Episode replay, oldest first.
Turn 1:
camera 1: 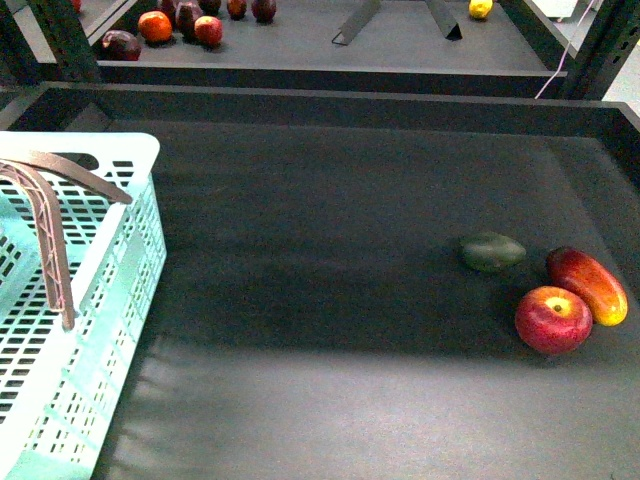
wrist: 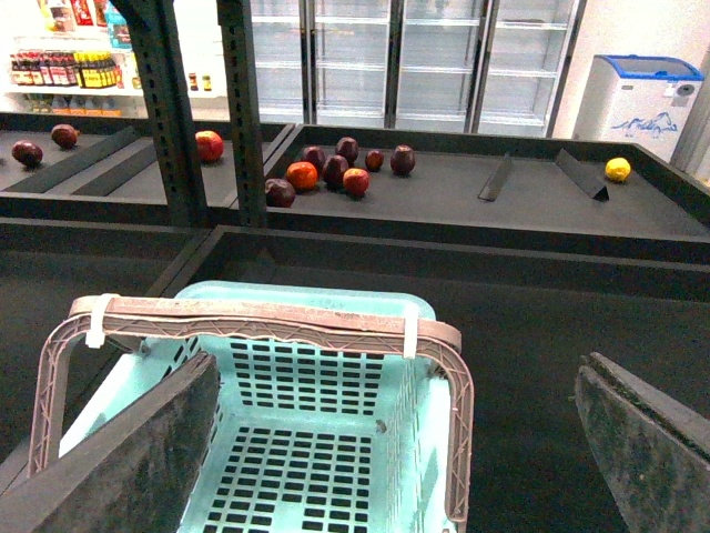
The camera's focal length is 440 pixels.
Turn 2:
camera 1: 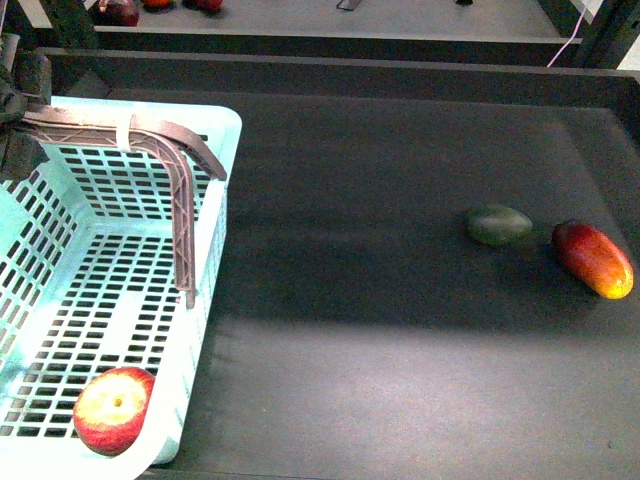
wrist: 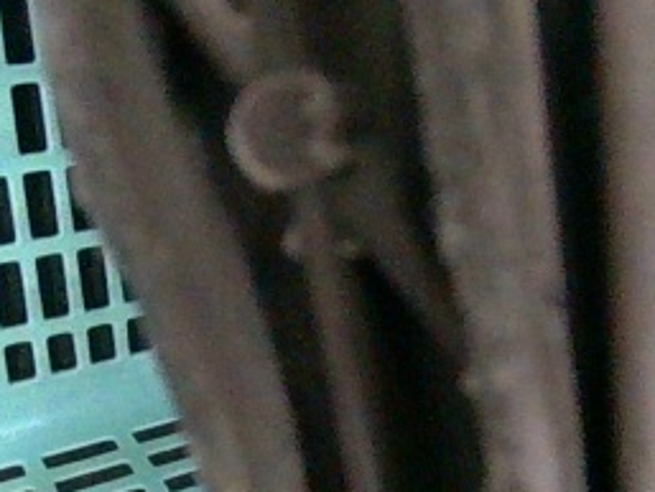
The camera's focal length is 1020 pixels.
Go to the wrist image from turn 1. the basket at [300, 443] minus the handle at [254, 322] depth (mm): 263
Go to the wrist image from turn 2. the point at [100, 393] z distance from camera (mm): 332
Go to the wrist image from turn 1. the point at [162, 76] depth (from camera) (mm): 775
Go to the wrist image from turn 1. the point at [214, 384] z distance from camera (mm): 96
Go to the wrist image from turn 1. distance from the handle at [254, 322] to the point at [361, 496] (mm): 309
